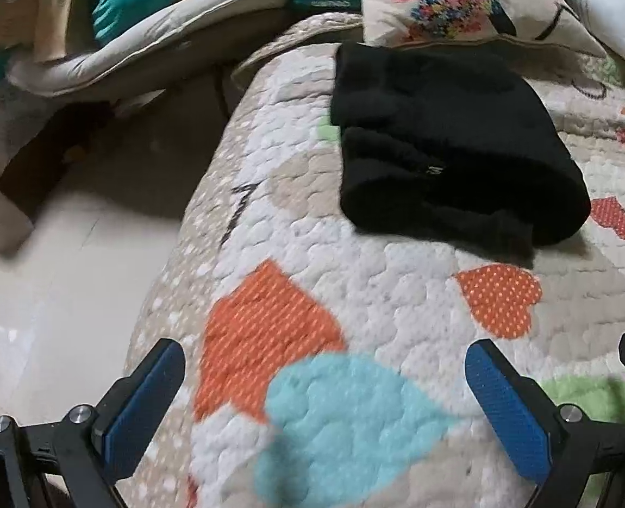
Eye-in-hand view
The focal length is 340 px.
1. Find out if the heart-patterned quilt seen at [326, 312] is farther than 8 centimetres from the camera
Yes or no?
yes
2. Pick the farther one: the cluttered sofa seen at [120, 30] or the black pants seen at [451, 149]. Answer in a sentence.
Given the cluttered sofa seen at [120, 30] and the black pants seen at [451, 149], the farther one from the lens is the cluttered sofa.
3. Is pixel [388, 243] nearer the camera than pixel [350, 385] is? Yes or no?
no
4. Along the viewing direction, how far away is pixel [539, 244]? Answer in a sentence.
Measured from the camera, pixel [539, 244] is 20.5 centimetres away.
5. Does pixel [463, 78] appear closer to the camera than pixel [140, 257] in this picture? Yes or no?
yes
6. depth from camera for pixel [471, 460]
Answer in a sentence.
In this image, the depth of pixel [471, 460] is roughly 12.8 centimetres.
7. What's the as-the-crow-flies distance from pixel [495, 470] to the heart-patterned quilt seen at [326, 312]? Answer in a sentence.
The distance separating pixel [495, 470] and the heart-patterned quilt seen at [326, 312] is roughly 12.9 centimetres.
